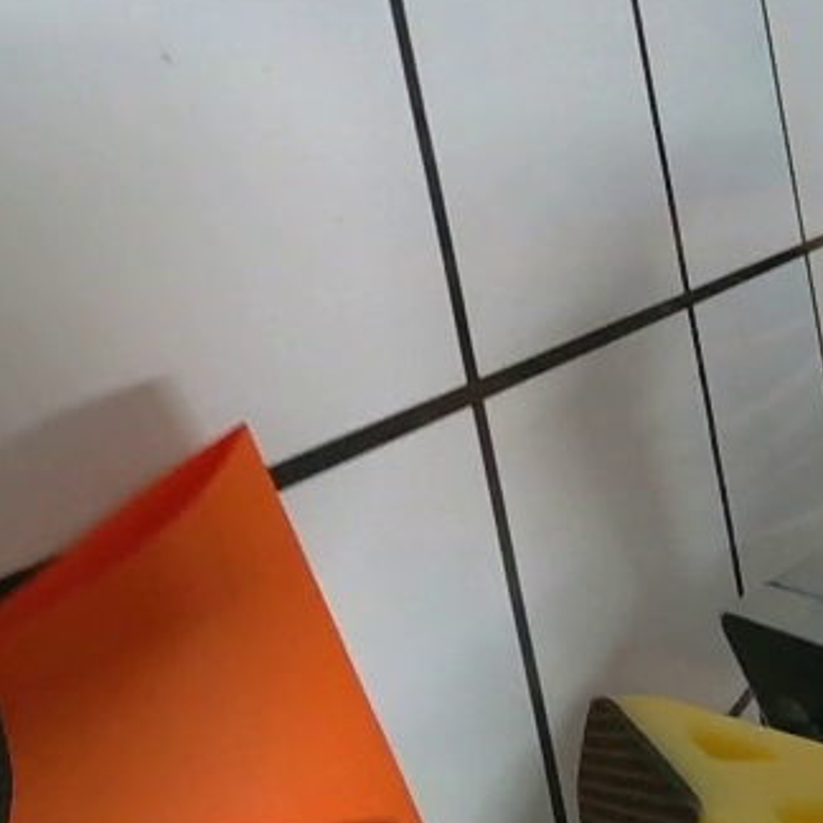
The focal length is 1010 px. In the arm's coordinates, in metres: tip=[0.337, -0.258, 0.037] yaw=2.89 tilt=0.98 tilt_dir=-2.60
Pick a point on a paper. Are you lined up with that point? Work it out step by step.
Paper: pixel (194, 702)
Going straight down, the gripper lands at: (111, 708)
Error right in the image ≈ 0.013 m
Error up in the image ≈ -0.001 m
Image right, in the arm's axes = (cos(yaw), sin(yaw)) = (cos(2.89), sin(2.89)) = (-0.969, 0.249)
Image up, in the arm's axes = (-sin(yaw), cos(yaw)) = (-0.249, -0.969)
Move = error right * image right + error up * image up = 0.013 * (-0.969, 0.249) + (-0.001) * (-0.249, -0.969) = (-0.012, 0.004) m
Goal = tip + move = (0.337, -0.258) + (-0.012, 0.004) = (0.325, -0.254) m
Distance to move = sqrt((-0.012)^2 + 0.004^2) = 0.013 m
Lined up (within 0.02 m)? 0.013 < 0.02, so yes
